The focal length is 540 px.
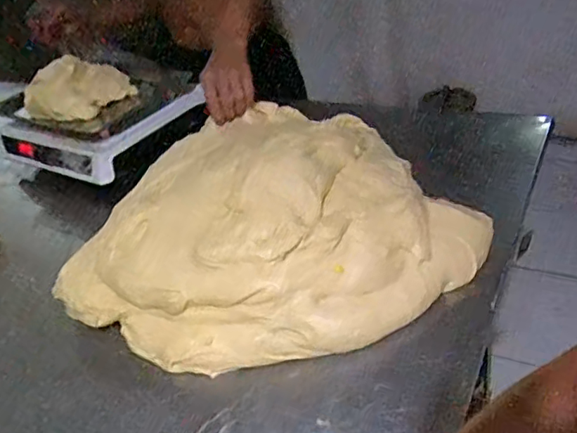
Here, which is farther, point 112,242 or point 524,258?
point 112,242

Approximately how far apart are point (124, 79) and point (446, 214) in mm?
771

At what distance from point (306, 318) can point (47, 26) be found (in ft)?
3.391

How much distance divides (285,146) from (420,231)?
0.657ft

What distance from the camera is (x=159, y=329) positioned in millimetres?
610

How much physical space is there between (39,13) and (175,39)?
1.284 ft

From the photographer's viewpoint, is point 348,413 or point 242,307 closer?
point 348,413

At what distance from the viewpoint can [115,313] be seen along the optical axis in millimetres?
645

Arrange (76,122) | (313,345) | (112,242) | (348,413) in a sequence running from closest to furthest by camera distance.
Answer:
(348,413) < (313,345) < (112,242) < (76,122)

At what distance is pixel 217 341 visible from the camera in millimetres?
573

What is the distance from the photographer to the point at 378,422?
19.25 inches

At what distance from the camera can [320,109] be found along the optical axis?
87.3 centimetres

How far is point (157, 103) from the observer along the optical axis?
3.763 ft

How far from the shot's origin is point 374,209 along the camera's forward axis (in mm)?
605

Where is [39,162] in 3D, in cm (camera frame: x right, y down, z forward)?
(-47.4, -10.4, 109.9)

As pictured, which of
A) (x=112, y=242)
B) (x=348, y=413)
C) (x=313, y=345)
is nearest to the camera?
(x=348, y=413)

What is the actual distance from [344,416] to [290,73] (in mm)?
532

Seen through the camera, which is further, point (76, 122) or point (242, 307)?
point (76, 122)

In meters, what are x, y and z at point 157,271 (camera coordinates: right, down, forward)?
(-0.140, 0.059, 0.604)

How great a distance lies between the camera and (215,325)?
57.7 cm

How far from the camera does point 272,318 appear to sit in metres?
0.560

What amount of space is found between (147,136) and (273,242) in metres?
0.487

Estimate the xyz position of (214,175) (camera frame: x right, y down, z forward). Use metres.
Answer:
(-0.092, -0.052, 0.695)
